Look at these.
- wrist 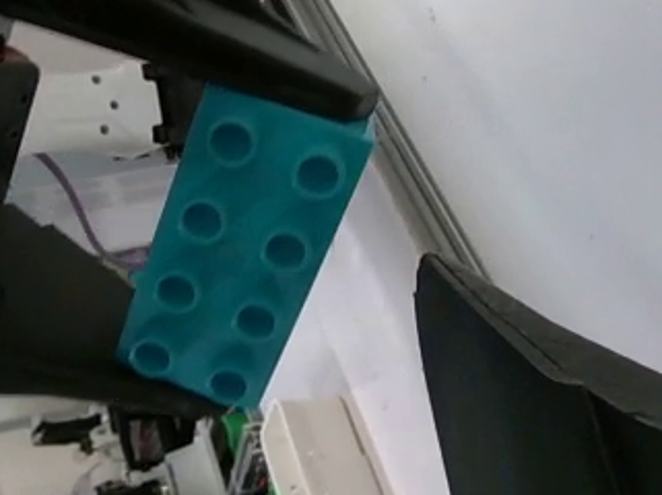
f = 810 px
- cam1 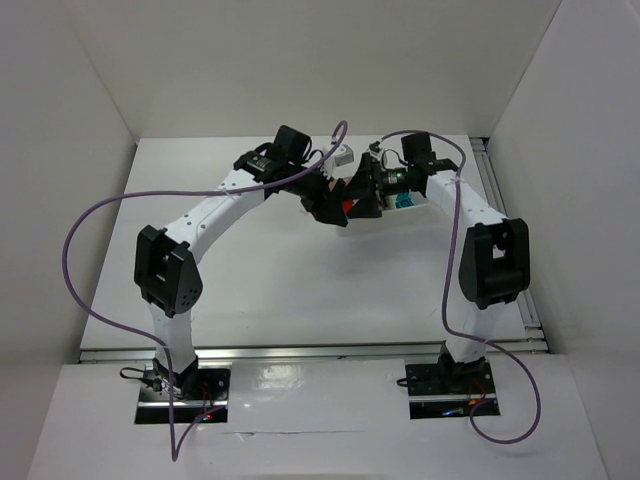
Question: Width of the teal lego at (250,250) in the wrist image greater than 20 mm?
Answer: Yep

